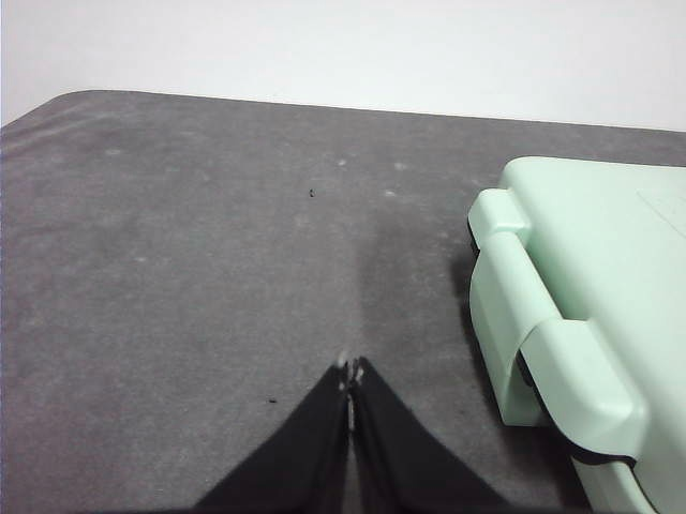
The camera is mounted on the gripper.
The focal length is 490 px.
<question>Check whether the distance from the camera to the spot at pixel (287, 117) is below 40 inches.</question>
<answer>yes</answer>
<question>Report the depth difference of the spot at pixel (620, 428) with respect to the spot at pixel (338, 420).</question>
<answer>It's 3.0 inches deeper.</answer>
<question>Farther one, the spot at pixel (622, 112) or the spot at pixel (374, 337)?</question>
<answer>The spot at pixel (622, 112) is further.</answer>
